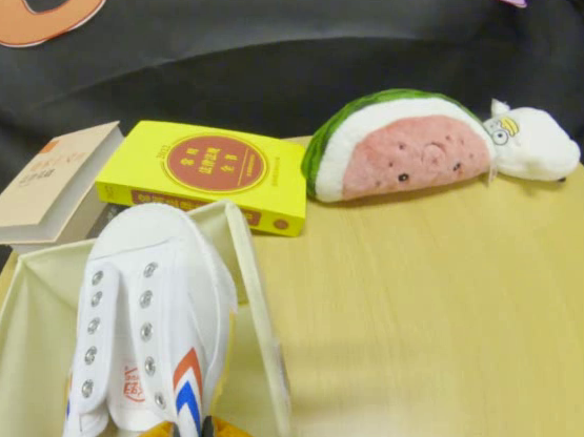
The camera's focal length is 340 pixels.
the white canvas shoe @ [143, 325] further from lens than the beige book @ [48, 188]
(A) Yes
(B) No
B
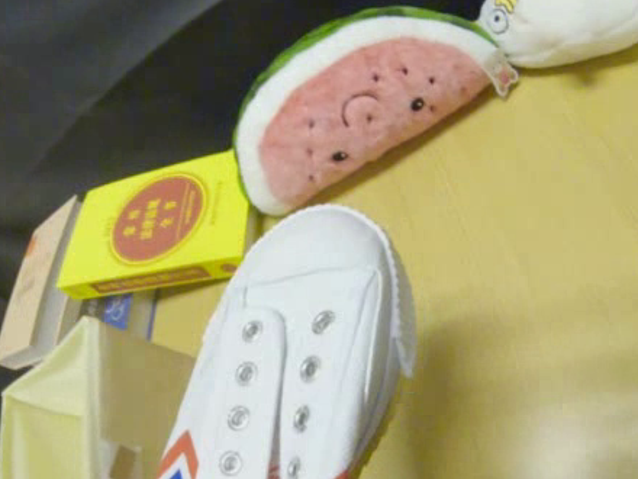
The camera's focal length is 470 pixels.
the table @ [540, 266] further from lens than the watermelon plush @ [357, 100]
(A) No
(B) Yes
A
